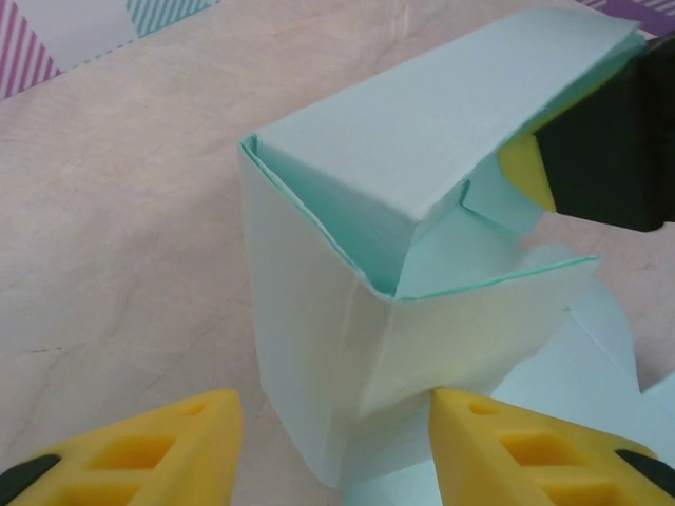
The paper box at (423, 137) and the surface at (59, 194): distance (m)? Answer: Around 0.328 metres.
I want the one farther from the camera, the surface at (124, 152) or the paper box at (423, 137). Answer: The surface at (124, 152).
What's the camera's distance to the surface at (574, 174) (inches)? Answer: Around 6.2 inches.
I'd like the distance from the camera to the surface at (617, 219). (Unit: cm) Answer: Around 15.6 centimetres.
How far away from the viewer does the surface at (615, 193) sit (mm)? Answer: Around 152 millimetres.
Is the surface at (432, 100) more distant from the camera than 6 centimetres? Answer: Yes.
